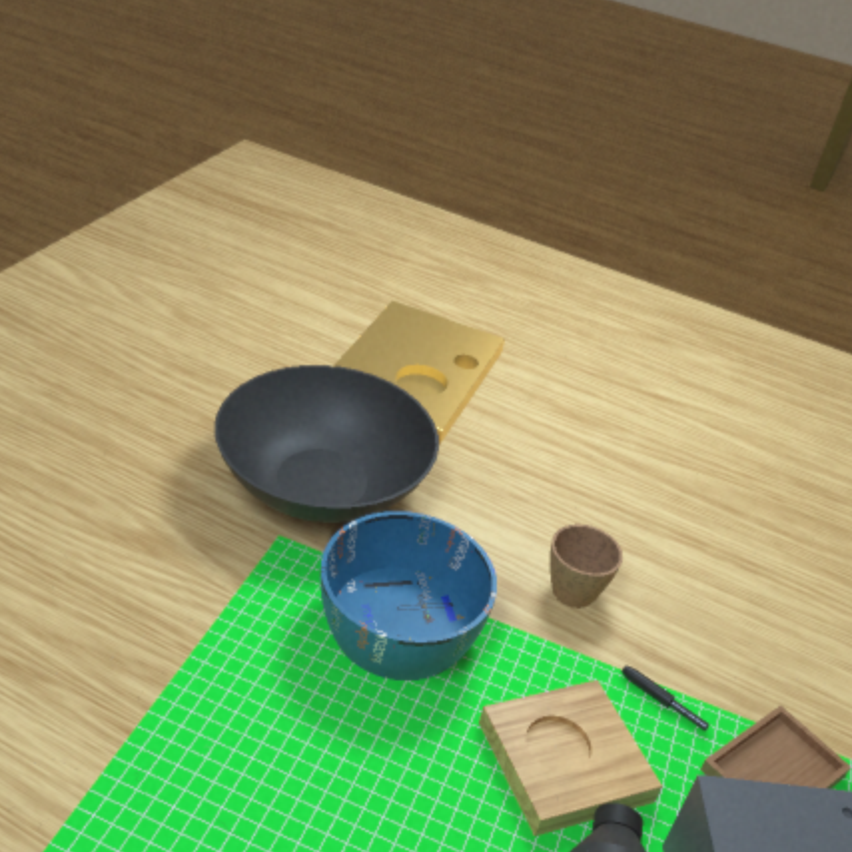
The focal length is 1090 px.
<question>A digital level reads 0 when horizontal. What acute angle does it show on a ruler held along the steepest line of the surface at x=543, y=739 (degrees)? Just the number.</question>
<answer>0</answer>
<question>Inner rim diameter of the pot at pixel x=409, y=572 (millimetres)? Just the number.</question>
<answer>120</answer>
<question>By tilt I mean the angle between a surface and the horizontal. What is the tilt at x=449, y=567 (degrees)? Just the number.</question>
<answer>75</answer>
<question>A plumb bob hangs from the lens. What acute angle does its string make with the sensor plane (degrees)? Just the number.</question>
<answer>38</answer>
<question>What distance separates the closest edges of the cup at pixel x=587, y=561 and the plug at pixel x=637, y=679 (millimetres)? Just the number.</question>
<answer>60</answer>
